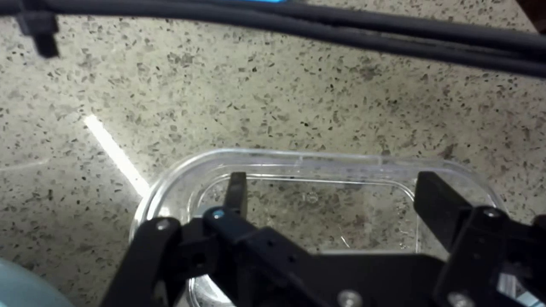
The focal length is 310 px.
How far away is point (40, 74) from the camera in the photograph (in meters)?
0.207

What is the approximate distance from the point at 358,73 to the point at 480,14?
0.344 feet

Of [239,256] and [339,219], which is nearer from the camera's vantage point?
[239,256]

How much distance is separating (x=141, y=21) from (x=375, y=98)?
0.171 m

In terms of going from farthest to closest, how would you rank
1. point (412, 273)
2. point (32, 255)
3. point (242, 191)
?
point (32, 255), point (242, 191), point (412, 273)

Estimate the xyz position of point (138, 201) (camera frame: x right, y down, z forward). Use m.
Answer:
(-0.091, 0.031, 0.209)

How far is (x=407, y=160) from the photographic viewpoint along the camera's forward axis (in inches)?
8.87

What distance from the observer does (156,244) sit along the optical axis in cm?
9.7

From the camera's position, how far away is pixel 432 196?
0.475ft

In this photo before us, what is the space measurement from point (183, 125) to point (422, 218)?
15.6cm

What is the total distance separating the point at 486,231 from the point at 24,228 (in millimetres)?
251

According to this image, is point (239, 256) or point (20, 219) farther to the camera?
point (20, 219)

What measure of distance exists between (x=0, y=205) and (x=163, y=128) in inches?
4.45

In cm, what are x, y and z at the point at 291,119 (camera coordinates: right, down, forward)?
(1.2, -2.5, 22.0)

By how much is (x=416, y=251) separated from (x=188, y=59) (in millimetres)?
209

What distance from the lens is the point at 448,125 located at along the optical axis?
9.01 inches

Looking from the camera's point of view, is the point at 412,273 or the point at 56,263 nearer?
the point at 412,273

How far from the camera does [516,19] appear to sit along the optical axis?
0.236 meters

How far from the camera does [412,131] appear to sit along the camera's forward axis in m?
0.227

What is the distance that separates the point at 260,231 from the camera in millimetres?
98

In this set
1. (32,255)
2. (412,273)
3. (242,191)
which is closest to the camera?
(412,273)

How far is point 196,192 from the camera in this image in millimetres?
209

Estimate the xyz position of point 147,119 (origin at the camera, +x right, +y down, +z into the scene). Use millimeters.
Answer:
(-86, -23, 212)
